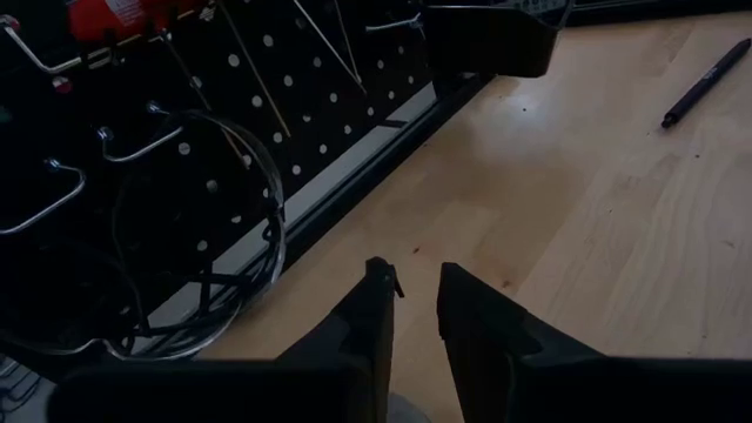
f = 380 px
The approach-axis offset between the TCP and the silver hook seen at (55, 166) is 11.5 centimeters.
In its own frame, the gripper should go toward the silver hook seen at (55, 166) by 19.6 centimeters to the left and 0.8 centimeters up.
